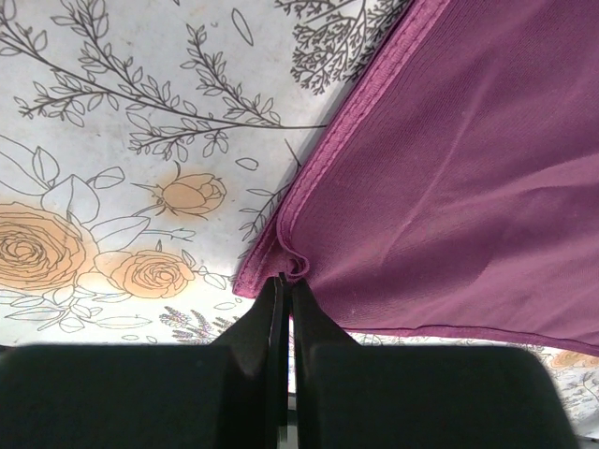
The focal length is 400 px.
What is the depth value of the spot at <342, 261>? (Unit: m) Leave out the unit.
0.158
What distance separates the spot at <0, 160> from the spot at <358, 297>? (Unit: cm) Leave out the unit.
13.8
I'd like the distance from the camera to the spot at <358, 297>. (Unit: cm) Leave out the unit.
17.9
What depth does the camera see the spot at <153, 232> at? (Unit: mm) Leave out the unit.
132
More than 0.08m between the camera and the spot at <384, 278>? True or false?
true
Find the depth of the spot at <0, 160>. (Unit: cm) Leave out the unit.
10.4
